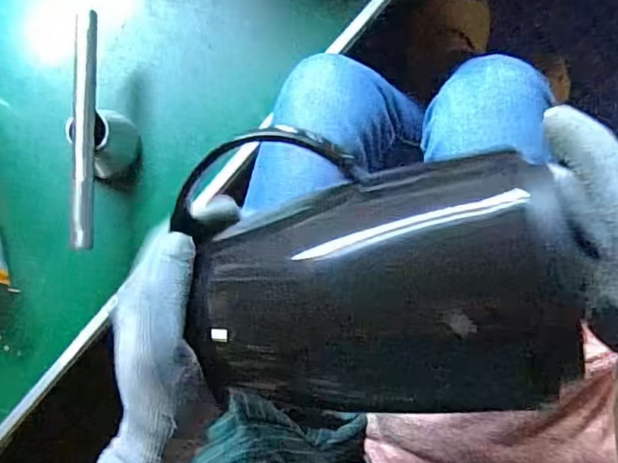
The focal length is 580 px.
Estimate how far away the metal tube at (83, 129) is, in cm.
49.0
